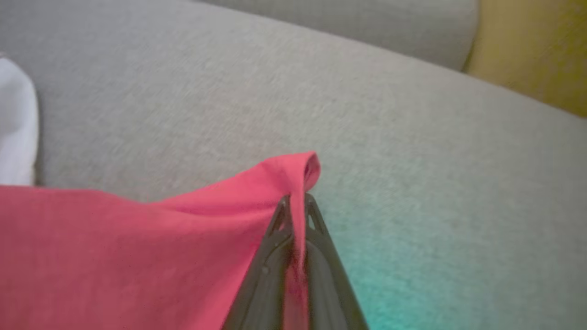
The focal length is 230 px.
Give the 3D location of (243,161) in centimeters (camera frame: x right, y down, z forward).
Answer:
(-2.6, -1.2, 11.7)

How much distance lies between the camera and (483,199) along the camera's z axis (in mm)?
120

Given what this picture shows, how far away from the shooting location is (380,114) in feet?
0.463

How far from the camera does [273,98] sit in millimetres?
141

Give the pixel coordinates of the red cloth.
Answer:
[137,247]

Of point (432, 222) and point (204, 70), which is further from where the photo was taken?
point (204, 70)

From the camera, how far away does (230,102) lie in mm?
136

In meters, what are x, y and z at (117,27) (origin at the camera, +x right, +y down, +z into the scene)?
(-0.138, -0.122, 0.169)

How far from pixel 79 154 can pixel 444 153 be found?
0.200m

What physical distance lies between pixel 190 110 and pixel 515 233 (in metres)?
0.190

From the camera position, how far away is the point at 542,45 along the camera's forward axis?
24.4 centimetres

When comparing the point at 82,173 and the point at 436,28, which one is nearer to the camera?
the point at 82,173

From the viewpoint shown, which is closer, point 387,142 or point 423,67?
point 387,142

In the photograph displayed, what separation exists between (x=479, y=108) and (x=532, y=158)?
1.83 inches

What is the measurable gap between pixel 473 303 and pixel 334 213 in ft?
0.243

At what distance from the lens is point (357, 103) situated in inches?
5.67

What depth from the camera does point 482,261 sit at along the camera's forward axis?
0.349 feet

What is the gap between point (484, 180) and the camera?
0.414 ft
